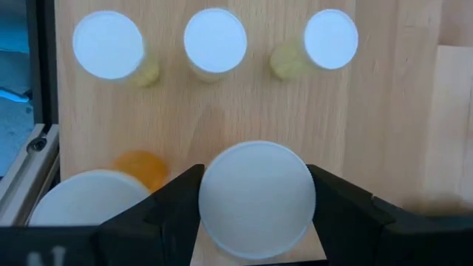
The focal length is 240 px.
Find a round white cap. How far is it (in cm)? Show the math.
Location: (214, 32)
Edges: (184, 40), (246, 40)
Apparent span = 246 - 184 = 62 px
Physical span ≈ 2.6 cm
Distance from the camera = focal length * physical span / apparent span = 240 * 2.6 / 62 = 10.1 cm
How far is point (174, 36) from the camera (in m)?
0.155
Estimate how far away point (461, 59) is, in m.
0.236
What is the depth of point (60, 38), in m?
0.144
